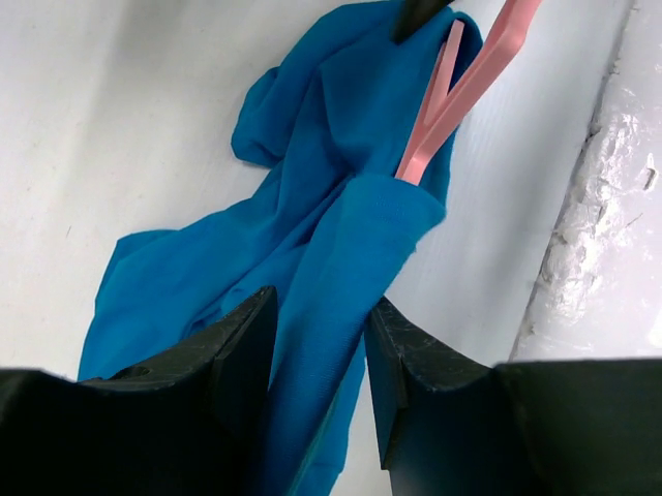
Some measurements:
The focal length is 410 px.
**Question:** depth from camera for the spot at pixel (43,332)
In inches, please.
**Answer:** ~15.4 inches

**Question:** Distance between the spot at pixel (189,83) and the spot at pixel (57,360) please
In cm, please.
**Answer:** ~29.8 centimetres

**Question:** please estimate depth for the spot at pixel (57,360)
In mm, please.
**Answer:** ~386 millimetres

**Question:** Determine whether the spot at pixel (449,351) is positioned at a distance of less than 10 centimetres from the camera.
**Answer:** yes

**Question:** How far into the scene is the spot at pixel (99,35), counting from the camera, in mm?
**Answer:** ~411 millimetres

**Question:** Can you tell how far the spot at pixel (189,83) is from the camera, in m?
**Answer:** ~0.393 metres

